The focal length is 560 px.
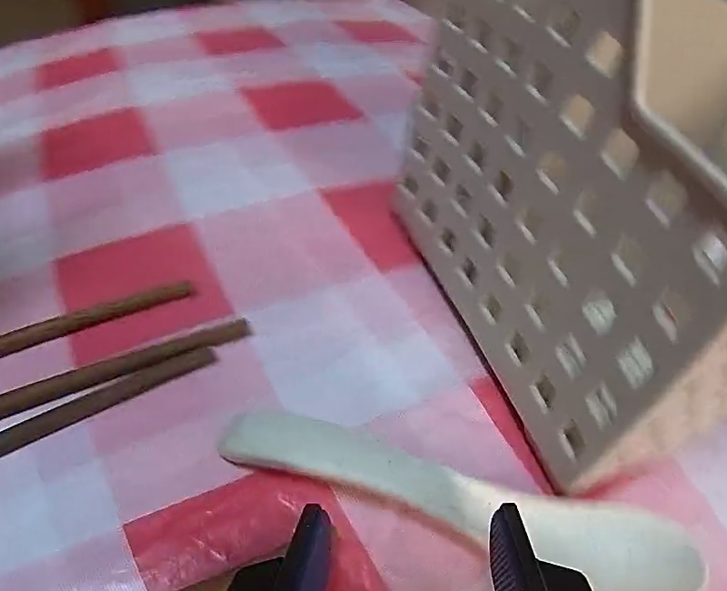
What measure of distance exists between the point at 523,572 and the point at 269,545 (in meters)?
0.07

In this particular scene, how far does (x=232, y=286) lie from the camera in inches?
7.77

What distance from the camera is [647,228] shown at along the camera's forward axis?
113mm

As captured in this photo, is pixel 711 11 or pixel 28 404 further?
pixel 28 404

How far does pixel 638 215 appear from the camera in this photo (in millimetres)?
115

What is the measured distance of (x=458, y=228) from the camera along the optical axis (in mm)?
192

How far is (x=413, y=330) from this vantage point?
0.20 meters

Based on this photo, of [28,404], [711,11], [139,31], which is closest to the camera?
[711,11]

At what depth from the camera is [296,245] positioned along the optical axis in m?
0.22

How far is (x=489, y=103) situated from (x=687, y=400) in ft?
0.34

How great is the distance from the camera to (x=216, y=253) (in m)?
0.21

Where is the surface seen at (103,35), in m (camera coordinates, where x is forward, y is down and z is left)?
(0.358, -0.201, 0.196)

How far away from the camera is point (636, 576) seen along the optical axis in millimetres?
135

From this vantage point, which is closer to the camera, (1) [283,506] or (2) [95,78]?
(1) [283,506]

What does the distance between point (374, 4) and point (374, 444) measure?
1.482ft

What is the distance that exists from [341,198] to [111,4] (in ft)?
3.87

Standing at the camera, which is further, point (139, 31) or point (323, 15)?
point (323, 15)

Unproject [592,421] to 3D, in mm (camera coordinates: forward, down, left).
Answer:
(139, 33, -61)

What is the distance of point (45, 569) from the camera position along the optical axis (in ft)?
0.39

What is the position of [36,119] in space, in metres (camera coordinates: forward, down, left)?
(0.267, -0.105, 0.183)

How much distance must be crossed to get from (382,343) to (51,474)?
4.51 inches

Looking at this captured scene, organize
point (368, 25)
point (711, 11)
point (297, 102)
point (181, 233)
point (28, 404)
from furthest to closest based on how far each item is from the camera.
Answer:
point (368, 25) > point (297, 102) > point (181, 233) > point (28, 404) > point (711, 11)

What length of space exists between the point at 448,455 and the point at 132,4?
137.1 cm
